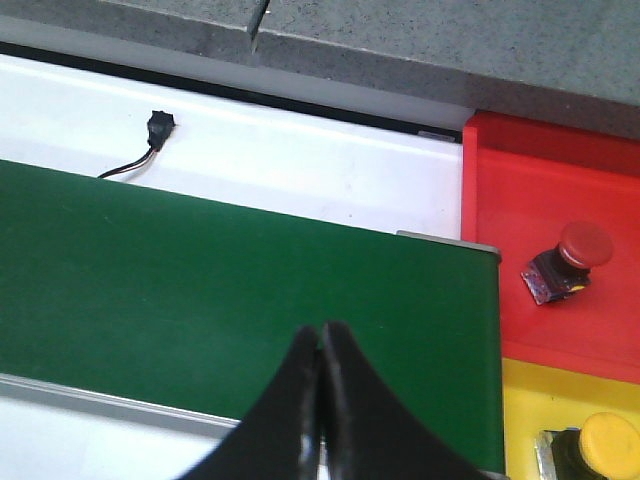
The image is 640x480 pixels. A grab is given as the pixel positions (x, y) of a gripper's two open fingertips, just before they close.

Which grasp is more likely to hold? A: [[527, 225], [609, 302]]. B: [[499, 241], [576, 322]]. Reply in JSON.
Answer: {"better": "A", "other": "misses"}

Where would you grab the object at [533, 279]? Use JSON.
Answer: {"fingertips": [[538, 235], [600, 288]]}

